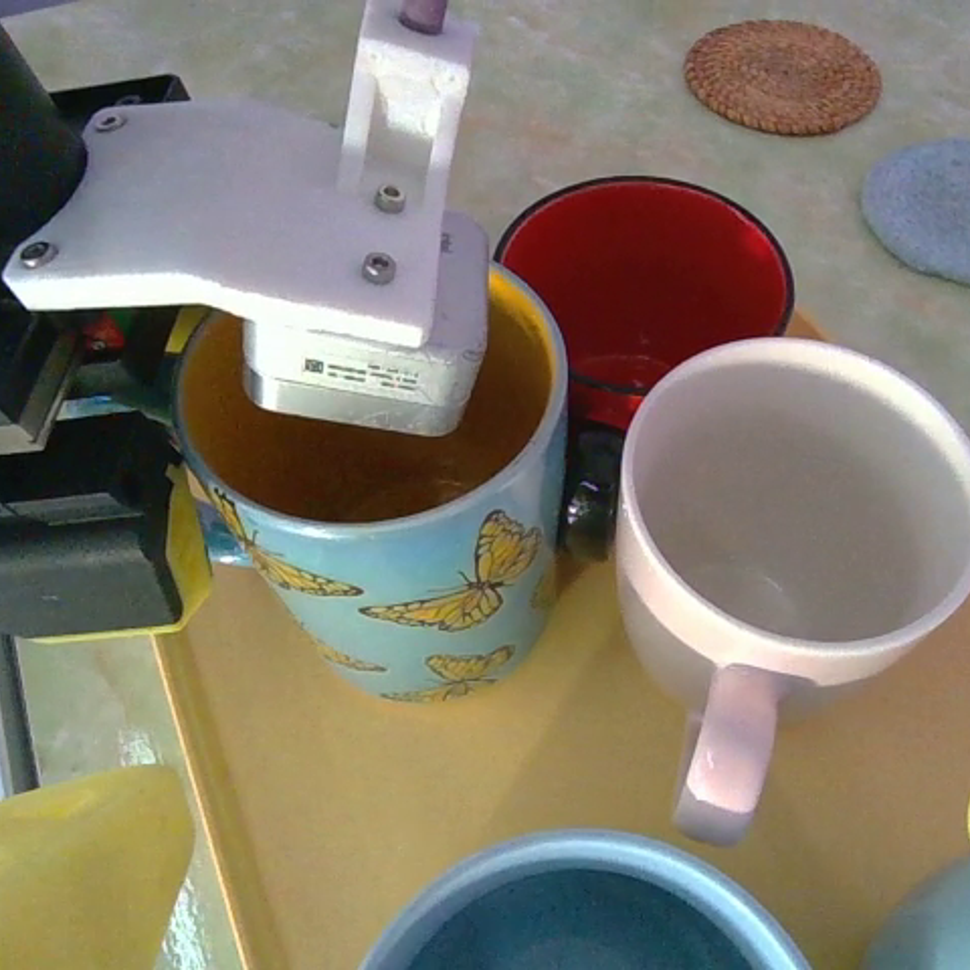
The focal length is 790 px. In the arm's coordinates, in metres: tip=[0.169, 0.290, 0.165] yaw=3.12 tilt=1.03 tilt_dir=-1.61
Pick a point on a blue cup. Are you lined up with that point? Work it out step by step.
Blue cup: at (578, 920)
Where the gripper would land if lowered straight down: (574, 886)
Error right in the image ≈ 0.001 m
Error up in the image ≈ -0.004 m
Image right, in the arm's axes = (cos(yaw), sin(yaw)) = (cos(3.12), sin(3.12)) = (-1.000, 0.022)
Image up, in the arm's axes = (-sin(yaw), cos(yaw)) = (-0.022, -1.000)
Move = error right × image right + error up × image up = 0.001 × (-1.000, 0.022) + (-0.004) × (-0.022, -1.000) = (-0.001, 0.004) m
New position = tip + move = (0.169, 0.290) + (-0.001, 0.004) = (0.168, 0.294) m
Distance to move = √((-0.001)² + 0.004²) = 0.004 m
Lined up (within 0.02 m)? 0.004 < 0.02, so yes
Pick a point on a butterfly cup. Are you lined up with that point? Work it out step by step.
Butterfly cup: at (419, 587)
Where the gripper would land if lowered straight down: (574, 886)
Error right in the image ≈ -0.032 m
Error up in the image ≈ 0.057 m
Image right, in the arm's axes = (cos(yaw), sin(yaw)) = (cos(3.12), sin(3.12)) = (-1.000, 0.022)
Image up, in the arm's axes = (-sin(yaw), cos(yaw)) = (-0.022, -1.000)
Move = error right × image right + error up × image up = -0.032 × (-1.000, 0.022) + 0.057 × (-0.022, -1.000) = (0.031, -0.058) m
New position = tip + move = (0.169, 0.290) + (0.031, -0.058) = (0.200, 0.232) m
Distance to move = √(0.031² + (-0.058)²) = 0.066 m
Lined up (within 0.02 m)? 0.066 ≥ 0.02, so no
